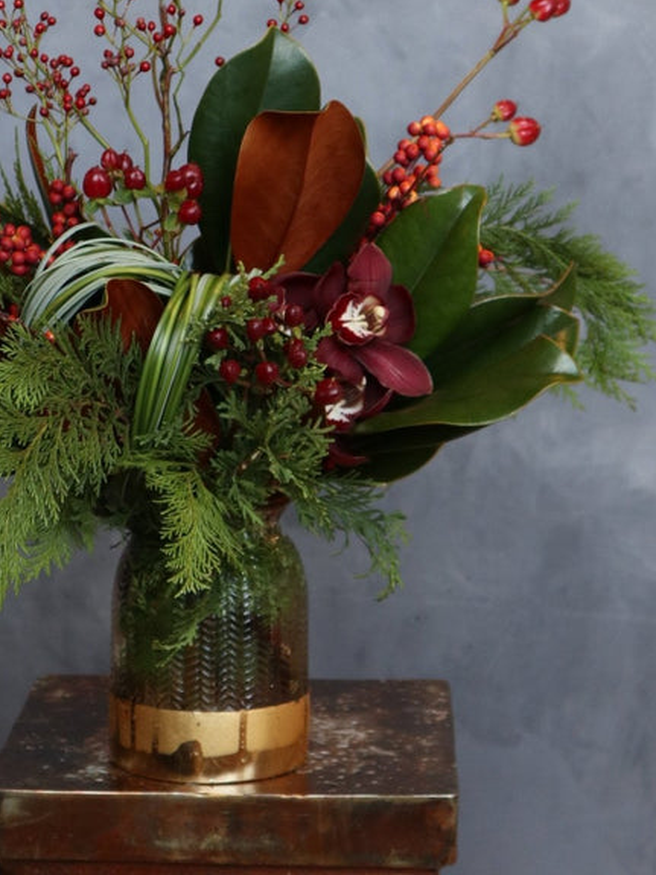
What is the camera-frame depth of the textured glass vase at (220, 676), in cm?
175.8
